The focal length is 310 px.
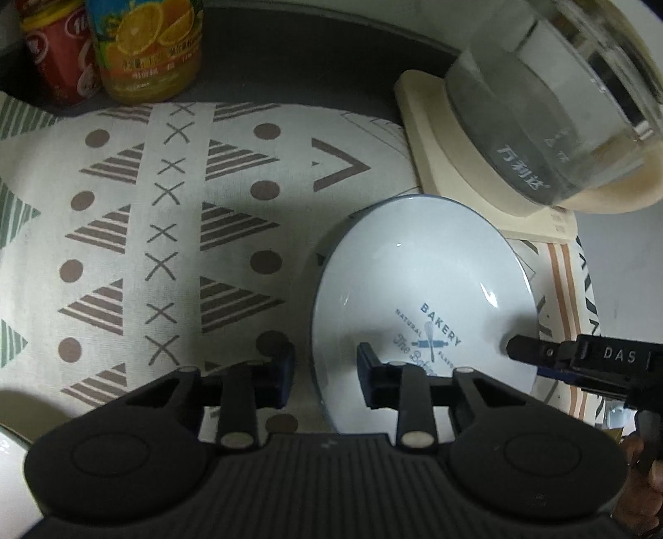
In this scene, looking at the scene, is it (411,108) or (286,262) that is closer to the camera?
(286,262)

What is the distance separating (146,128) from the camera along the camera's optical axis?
6.46 inches

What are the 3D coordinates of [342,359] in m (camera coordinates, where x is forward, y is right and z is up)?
(0.157, 0.008, -0.043)

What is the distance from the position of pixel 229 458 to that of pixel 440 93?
0.253 metres

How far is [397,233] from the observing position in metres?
0.178

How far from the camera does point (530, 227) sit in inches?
8.83

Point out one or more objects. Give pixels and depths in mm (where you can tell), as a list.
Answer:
- orange juice bottle [145, 46]: 121 mm
- glass kettle [555, 108]

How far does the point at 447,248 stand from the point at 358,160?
0.086 metres

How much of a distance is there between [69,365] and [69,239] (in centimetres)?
7.4

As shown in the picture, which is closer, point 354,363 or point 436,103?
point 354,363

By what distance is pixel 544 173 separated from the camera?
0.513 feet

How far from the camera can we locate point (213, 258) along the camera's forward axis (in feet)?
0.537

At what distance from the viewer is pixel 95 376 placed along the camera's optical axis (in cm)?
12.6

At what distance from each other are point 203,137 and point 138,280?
0.100 m

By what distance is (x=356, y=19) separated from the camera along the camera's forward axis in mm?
201

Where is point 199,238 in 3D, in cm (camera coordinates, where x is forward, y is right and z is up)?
(16.3, -7.2, 2.1)

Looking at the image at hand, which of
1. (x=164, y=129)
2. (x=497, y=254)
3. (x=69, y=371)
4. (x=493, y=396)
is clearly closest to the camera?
(x=493, y=396)

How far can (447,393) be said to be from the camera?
93 mm
